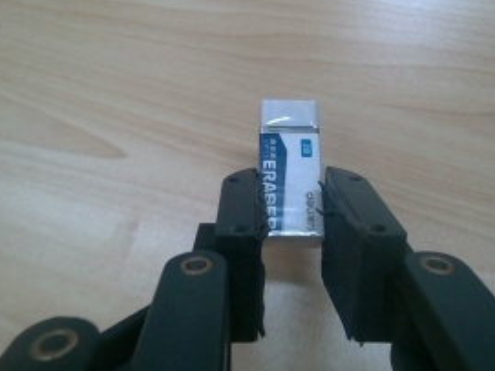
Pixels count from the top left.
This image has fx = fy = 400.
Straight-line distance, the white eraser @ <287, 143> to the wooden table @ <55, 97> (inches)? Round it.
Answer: 4in.
